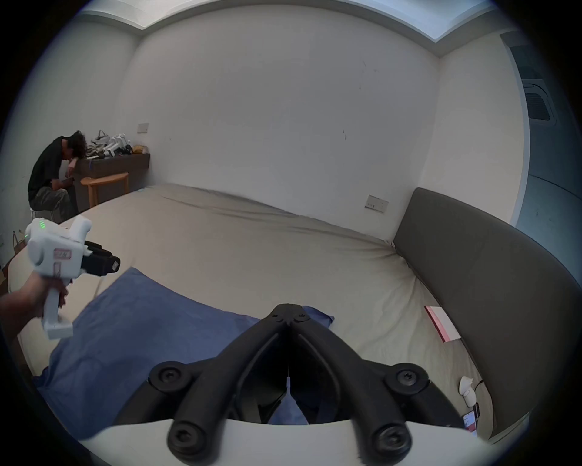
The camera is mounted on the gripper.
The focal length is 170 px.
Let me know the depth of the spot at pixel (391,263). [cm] 91.2 centimeters
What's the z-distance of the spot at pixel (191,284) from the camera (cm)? 43.3 centimeters
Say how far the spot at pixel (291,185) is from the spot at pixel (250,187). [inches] 11.7 inches
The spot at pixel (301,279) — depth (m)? 0.596 meters
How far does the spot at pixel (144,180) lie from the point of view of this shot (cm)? 123.8 centimeters
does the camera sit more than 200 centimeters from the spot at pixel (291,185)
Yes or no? No
